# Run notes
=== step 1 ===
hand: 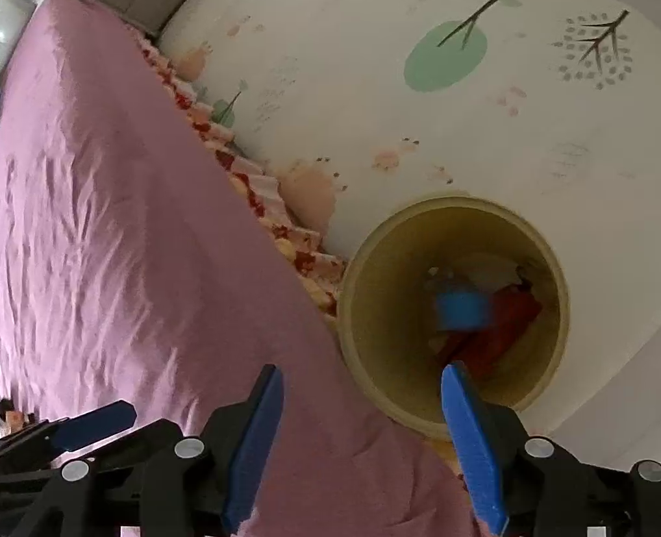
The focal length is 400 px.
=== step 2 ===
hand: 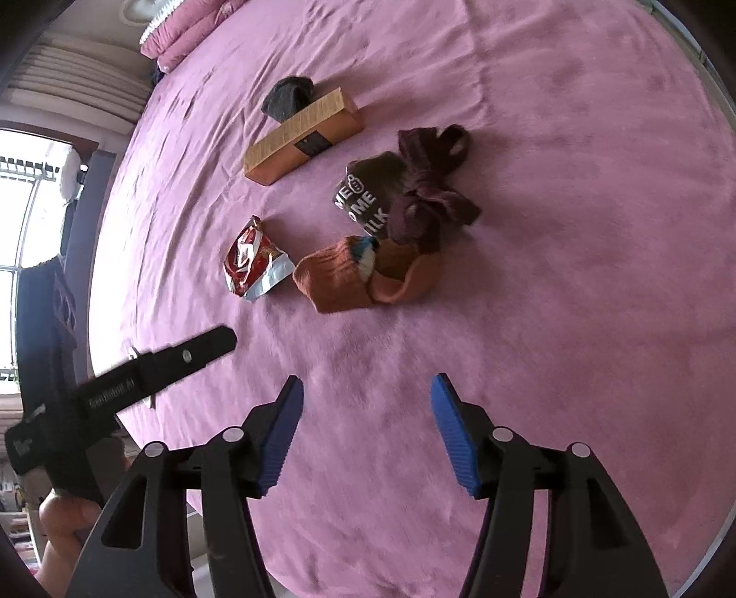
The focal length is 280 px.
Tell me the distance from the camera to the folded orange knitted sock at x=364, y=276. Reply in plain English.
The distance from the camera to the folded orange knitted sock at x=364, y=276 is 16.8 centimetres.
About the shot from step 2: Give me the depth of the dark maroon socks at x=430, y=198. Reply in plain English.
From the look of it, the dark maroon socks at x=430, y=198 are 15.6 centimetres from the camera.
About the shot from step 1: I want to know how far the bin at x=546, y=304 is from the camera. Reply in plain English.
The camera is separated from the bin at x=546, y=304 by 57.4 centimetres.
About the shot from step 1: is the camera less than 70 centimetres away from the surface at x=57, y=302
yes
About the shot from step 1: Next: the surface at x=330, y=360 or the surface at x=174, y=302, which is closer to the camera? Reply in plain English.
For the surface at x=330, y=360 versus the surface at x=174, y=302, closer to the camera is the surface at x=174, y=302.
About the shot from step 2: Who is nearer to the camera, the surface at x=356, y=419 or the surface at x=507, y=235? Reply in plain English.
Of the surface at x=356, y=419 and the surface at x=507, y=235, the camera is closer to the surface at x=507, y=235.
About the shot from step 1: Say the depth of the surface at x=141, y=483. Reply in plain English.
The surface at x=141, y=483 sits 7.2 centimetres from the camera.
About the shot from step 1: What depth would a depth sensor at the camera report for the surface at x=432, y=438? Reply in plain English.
The distance from the camera to the surface at x=432, y=438 is 42.0 centimetres.
